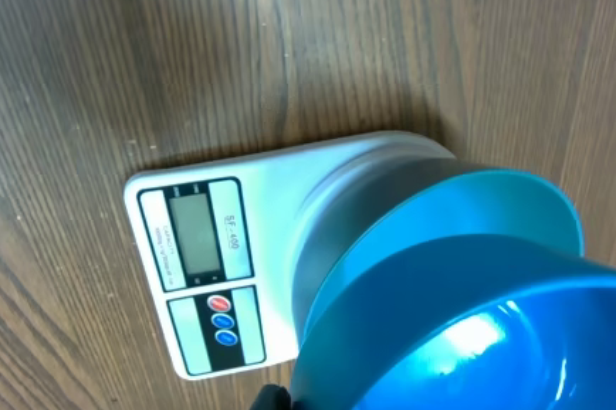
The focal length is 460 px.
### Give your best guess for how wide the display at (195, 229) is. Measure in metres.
Around 0.020 metres across.

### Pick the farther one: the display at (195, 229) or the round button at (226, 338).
The more distant is the round button.

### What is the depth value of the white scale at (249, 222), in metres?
The white scale at (249, 222) sits about 0.269 metres away.

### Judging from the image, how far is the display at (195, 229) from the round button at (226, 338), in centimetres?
My estimate is 8.5 centimetres.

